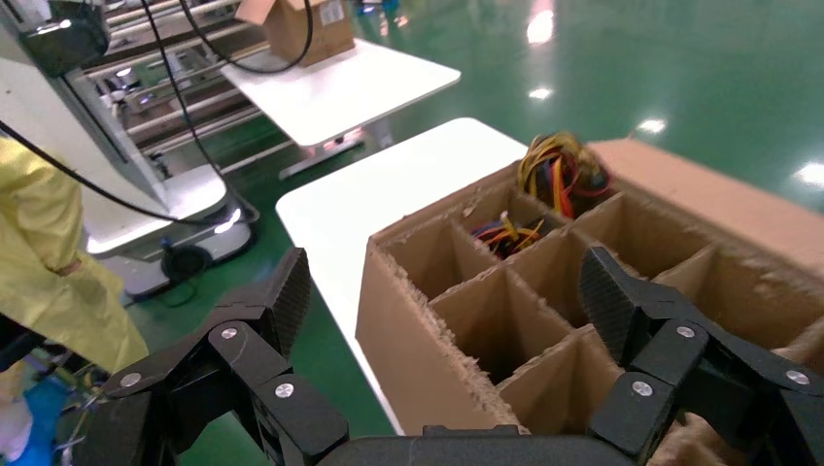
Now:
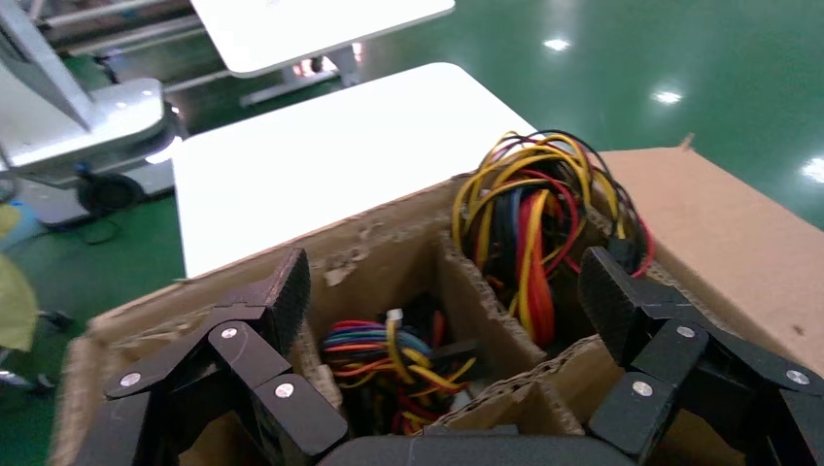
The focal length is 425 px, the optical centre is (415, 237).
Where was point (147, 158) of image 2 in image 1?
[214, 229]
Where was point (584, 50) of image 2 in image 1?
[567, 96]
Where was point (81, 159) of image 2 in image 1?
[164, 235]
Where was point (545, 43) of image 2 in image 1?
[531, 93]
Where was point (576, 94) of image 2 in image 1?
[568, 132]
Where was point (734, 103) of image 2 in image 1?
[705, 122]
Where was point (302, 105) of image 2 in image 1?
[363, 161]
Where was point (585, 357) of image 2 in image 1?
[590, 222]
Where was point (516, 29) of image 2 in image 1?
[507, 86]
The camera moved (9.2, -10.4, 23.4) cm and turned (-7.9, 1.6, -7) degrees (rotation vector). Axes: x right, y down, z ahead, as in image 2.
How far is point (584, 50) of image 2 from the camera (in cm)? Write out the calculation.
Match in image 1: (567, 96)
Lens distortion: small
Corrected for the turn = (567, 96) rotated by (7.9, -1.6, 7) degrees = (582, 50)
Disparity in x = 582 - 584 = -2 px, too small to triangulate
Depth by eye ~ 215.6 cm
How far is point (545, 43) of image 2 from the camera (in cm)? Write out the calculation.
Match in image 1: (531, 93)
Lens distortion: small
Corrected for the turn = (531, 93) rotated by (7.9, -1.6, 7) degrees = (546, 41)
Disparity in y = 41 - 43 = -2 px, too small to triangulate
Depth by eye ~ 223.9 cm
